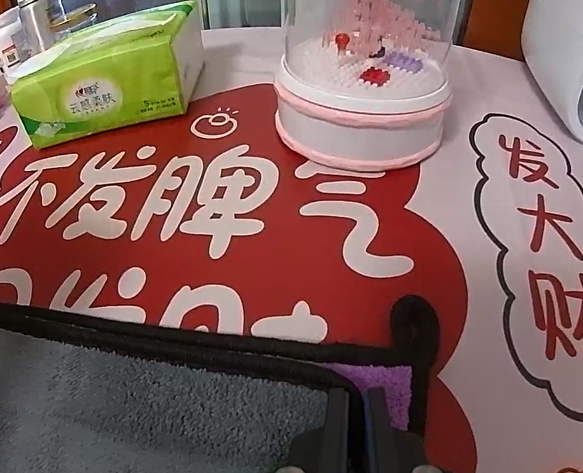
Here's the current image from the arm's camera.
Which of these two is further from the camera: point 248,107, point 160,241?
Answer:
point 248,107
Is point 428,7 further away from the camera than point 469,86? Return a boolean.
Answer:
false
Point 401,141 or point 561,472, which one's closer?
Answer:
point 561,472
